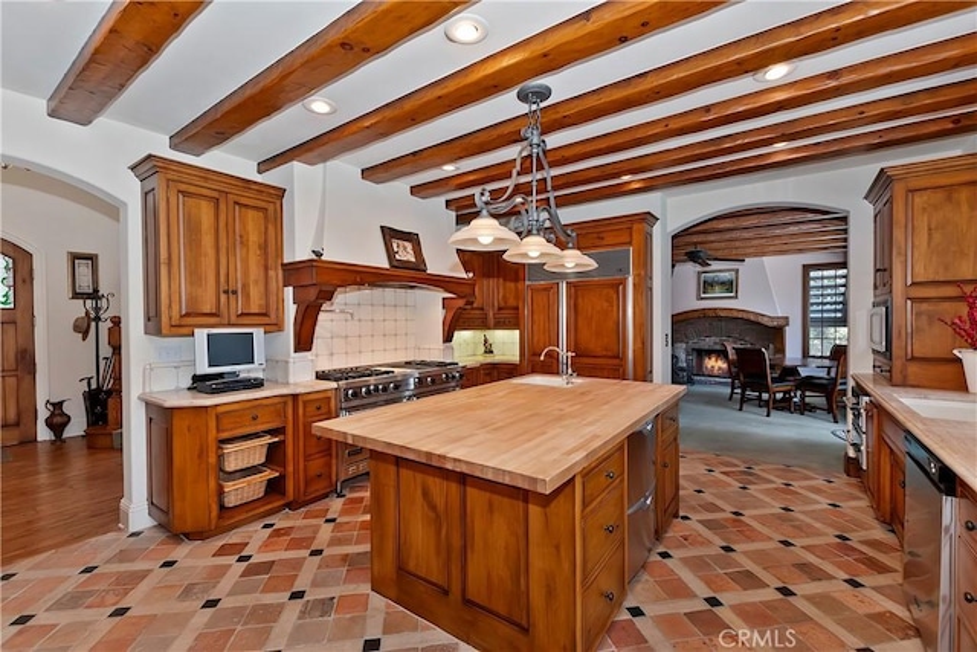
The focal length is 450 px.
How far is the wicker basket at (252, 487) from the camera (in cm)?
302.1
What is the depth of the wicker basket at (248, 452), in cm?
301.6
